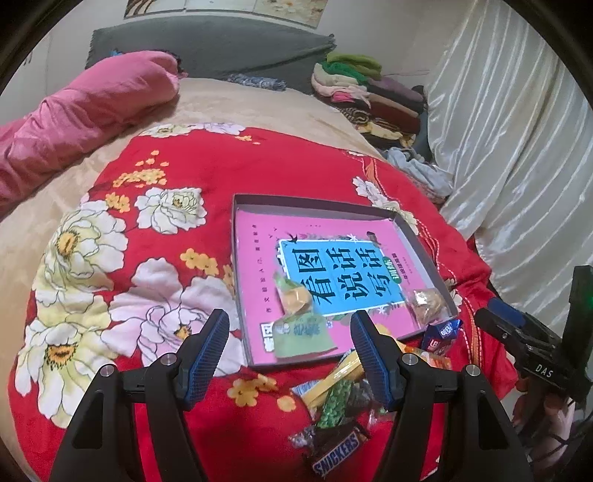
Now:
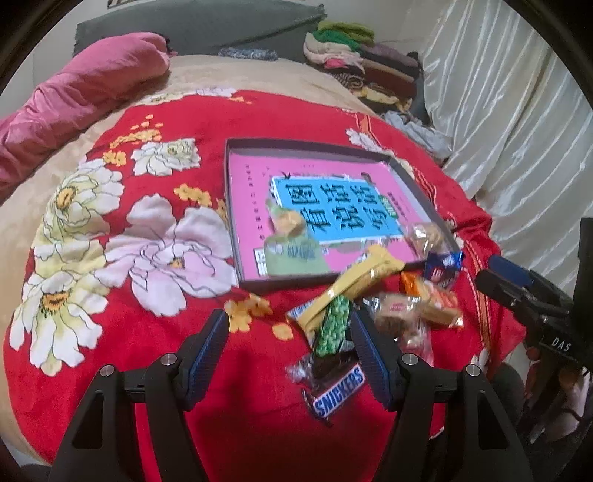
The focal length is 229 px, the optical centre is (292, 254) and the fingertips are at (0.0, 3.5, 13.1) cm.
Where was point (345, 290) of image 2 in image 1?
[347, 374]
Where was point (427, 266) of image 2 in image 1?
[426, 337]
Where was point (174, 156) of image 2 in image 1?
[179, 209]
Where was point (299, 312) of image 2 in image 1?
[303, 391]
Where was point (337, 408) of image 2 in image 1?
[333, 469]
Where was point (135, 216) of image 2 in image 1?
[140, 279]
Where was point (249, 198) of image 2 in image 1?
[256, 265]
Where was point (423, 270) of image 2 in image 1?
[421, 340]
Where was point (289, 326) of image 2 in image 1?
[293, 399]
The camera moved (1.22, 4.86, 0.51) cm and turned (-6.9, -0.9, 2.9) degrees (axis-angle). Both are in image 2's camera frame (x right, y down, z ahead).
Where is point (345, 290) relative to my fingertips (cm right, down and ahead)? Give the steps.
Same point in image 1: (347, 374)
Lens distortion: too large to triangulate
Estimated depth ≈ 17.5 cm
Right of the camera ≈ 4.2 cm
Down from the camera ≈ 2.9 cm
From the fingertips = (right, down, depth) − fingertips = (4.2, 2.9, 17.5) − (0.0, 3.5, 13.1) = (4.2, -0.6, 4.4) cm
Between the fingers? no
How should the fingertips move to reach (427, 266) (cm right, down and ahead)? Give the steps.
Same point in image 1: (426, 337)
Lens distortion: too large to triangulate
Estimated depth ≈ 22.7 cm
Right of the camera ≈ 15.4 cm
Down from the camera ≈ 1.4 cm
From the fingertips = (right, down, depth) − fingertips = (15.4, 1.4, 22.7) − (0.0, 3.5, 13.1) = (15.4, -2.1, 9.6) cm
Between the fingers? no
